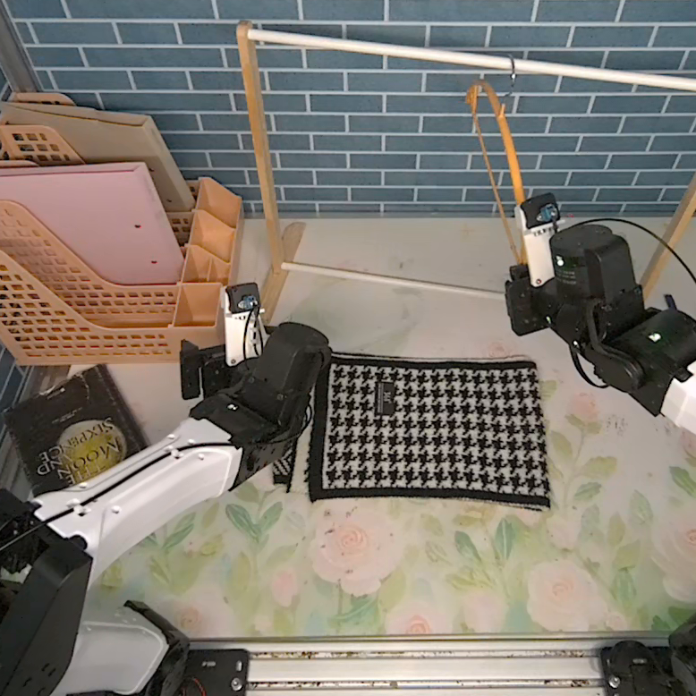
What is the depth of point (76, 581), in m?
0.424
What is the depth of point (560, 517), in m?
0.883
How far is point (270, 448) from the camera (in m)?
0.632
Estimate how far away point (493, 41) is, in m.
0.991
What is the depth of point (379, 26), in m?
0.973
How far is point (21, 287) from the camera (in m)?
0.881
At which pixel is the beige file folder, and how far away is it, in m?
(103, 137), 0.966 m
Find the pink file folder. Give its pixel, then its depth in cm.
(107, 223), 92.9 cm
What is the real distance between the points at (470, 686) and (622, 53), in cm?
89.5
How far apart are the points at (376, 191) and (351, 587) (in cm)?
67.9
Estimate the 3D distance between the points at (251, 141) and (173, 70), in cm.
22.7
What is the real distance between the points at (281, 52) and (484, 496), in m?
0.708
